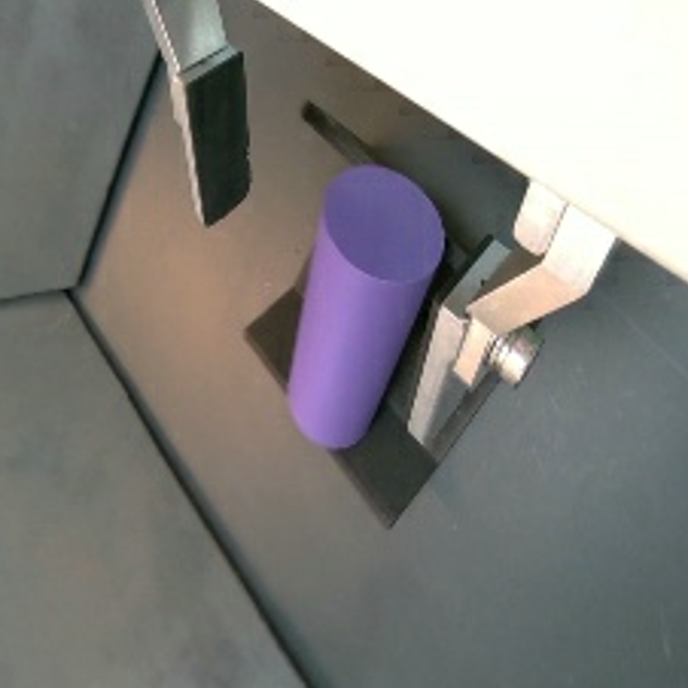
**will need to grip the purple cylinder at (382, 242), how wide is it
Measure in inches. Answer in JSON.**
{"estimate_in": 1.8}

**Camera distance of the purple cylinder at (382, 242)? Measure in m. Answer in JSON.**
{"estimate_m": 0.182}

